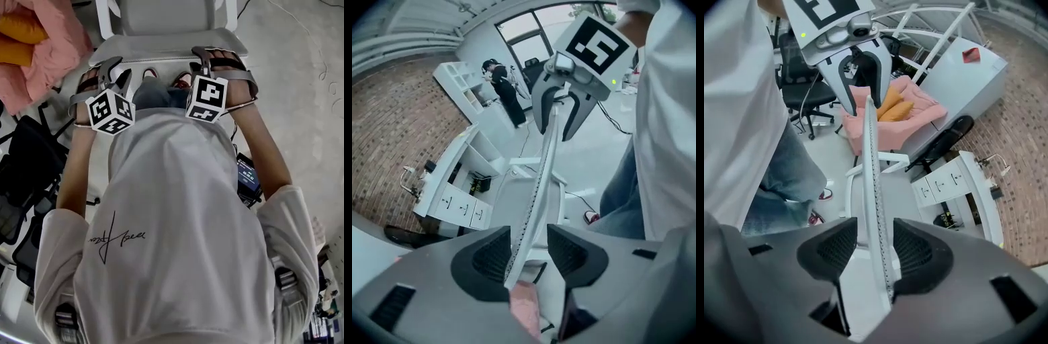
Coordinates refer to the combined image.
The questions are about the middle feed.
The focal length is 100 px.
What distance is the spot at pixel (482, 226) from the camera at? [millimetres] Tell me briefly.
The depth of the spot at pixel (482, 226) is 1039 mm.
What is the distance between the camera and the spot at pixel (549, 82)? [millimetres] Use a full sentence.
The z-distance from the camera to the spot at pixel (549, 82) is 125 mm.
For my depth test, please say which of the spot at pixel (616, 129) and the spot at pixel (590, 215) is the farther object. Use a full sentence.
In terms of distance to the camera, between the spot at pixel (616, 129) and the spot at pixel (590, 215) the larger belongs to the spot at pixel (616, 129).
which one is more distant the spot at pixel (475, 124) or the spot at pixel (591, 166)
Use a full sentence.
Between the spot at pixel (475, 124) and the spot at pixel (591, 166), the one lying at greater depth is the spot at pixel (475, 124).
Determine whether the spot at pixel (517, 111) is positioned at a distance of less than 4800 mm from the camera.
yes
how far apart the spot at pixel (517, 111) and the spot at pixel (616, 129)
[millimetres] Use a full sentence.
Going straight from the spot at pixel (517, 111) to the spot at pixel (616, 129) covers 1856 mm.
